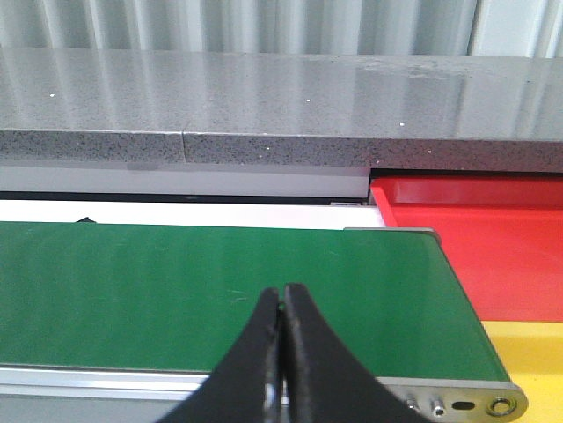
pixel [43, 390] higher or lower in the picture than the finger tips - lower
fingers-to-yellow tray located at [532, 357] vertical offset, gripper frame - 5.7 inches down
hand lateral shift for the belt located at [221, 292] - 1.7 inches to the left
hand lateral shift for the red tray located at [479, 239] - 8.5 inches to the right
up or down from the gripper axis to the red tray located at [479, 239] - down
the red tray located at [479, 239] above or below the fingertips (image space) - above
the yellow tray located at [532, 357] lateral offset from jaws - 7.0 inches to the right
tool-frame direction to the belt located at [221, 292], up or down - down
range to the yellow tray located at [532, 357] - 12.3 inches
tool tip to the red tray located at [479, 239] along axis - 13.3 inches
